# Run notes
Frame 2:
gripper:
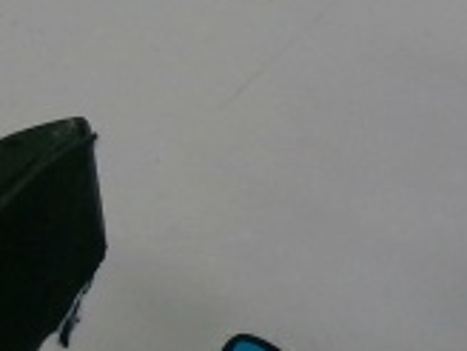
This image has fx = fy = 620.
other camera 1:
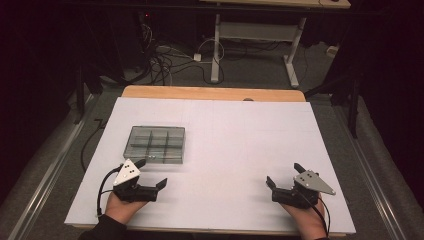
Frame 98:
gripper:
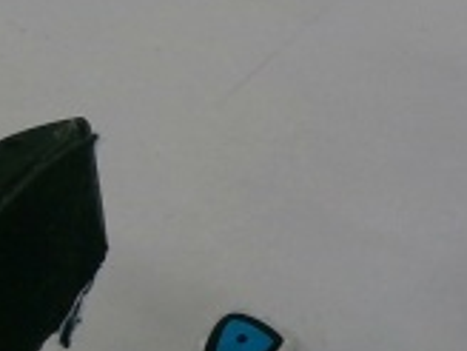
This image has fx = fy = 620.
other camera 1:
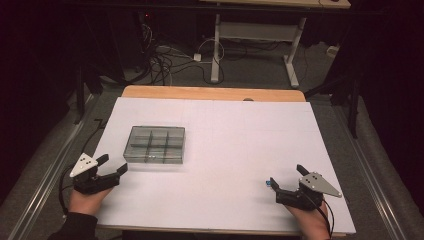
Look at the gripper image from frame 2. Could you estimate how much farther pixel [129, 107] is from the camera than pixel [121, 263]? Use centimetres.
4.4 cm
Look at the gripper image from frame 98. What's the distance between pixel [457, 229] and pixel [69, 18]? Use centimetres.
17.9 cm
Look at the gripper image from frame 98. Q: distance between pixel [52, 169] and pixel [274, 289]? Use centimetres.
8.8 cm
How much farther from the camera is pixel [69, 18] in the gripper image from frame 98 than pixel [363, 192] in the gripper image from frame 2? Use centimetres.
8.8 cm
